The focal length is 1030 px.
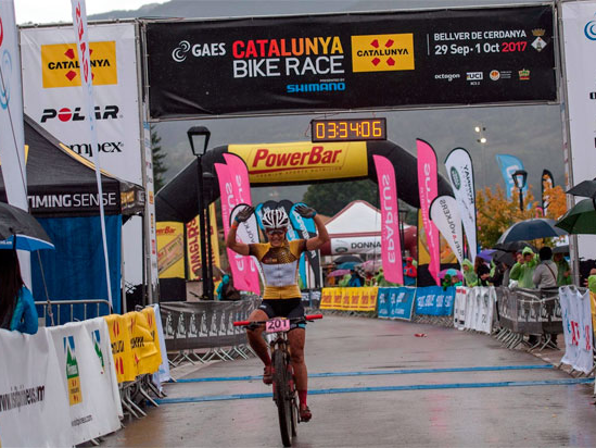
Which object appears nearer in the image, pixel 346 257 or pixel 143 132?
pixel 143 132

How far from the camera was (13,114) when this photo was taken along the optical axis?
32.6ft

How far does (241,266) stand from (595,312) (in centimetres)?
1141

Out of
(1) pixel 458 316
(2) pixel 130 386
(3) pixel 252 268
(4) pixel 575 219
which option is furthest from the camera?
(1) pixel 458 316

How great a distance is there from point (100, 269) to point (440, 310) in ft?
54.3

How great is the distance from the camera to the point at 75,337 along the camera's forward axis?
29.8 ft

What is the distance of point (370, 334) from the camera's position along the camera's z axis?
82.4 feet

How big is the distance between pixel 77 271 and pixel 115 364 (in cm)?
390

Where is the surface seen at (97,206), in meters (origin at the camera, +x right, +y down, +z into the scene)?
(-2.60, -0.23, 13.24)

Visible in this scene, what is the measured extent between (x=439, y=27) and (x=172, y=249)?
42.2 ft

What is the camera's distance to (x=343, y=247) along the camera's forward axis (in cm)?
6516

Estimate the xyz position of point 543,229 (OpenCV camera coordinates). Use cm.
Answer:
(471, 11, 1972)

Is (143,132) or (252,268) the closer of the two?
(143,132)

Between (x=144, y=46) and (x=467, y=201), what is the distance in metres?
11.8

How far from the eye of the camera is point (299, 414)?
902 cm

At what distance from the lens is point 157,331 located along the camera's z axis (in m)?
13.0

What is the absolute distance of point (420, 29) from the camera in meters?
16.5

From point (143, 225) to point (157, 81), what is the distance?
8.46 ft

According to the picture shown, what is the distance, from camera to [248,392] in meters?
12.6

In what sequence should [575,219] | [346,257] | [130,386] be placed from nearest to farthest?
[130,386]
[575,219]
[346,257]

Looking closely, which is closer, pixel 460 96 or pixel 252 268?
pixel 460 96

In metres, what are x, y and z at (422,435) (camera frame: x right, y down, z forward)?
(1.04, 1.76, 8.56)

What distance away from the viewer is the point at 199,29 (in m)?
16.5
